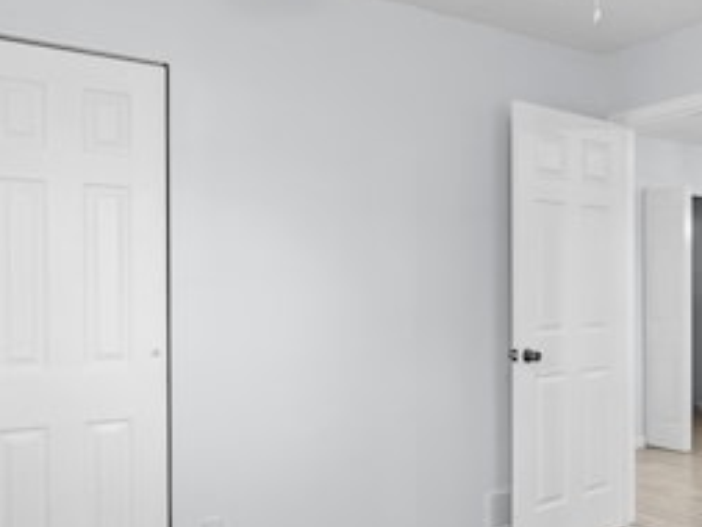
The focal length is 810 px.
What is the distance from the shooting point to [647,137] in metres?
6.15

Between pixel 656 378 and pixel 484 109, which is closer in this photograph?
pixel 484 109

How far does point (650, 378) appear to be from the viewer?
20.1 feet

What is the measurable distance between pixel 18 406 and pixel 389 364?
1.37 meters

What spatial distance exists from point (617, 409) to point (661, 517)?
76 centimetres

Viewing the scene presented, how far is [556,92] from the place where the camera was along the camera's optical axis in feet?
13.2

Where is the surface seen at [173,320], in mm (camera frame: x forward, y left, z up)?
(3144, 607, -211)

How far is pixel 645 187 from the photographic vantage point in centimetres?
620

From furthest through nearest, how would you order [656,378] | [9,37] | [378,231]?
[656,378]
[378,231]
[9,37]

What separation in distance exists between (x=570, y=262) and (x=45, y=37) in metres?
2.30

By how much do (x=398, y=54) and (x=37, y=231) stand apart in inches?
63.0

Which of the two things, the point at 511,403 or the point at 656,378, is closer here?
the point at 511,403

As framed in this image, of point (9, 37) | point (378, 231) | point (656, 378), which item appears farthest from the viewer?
point (656, 378)

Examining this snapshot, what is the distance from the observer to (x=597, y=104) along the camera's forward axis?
4.17 meters

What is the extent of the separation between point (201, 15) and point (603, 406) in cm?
252

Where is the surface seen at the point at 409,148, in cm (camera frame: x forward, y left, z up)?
(361, -28, 51)

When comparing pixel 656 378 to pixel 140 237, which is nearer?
pixel 140 237

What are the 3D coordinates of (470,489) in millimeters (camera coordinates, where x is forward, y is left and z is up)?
(3702, -569, -1055)

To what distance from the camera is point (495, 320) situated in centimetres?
380

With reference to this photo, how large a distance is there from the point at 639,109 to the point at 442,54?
42.6 inches

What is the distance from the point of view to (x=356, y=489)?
344 centimetres

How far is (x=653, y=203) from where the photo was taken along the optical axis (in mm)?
6184

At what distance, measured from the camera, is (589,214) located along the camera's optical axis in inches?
152
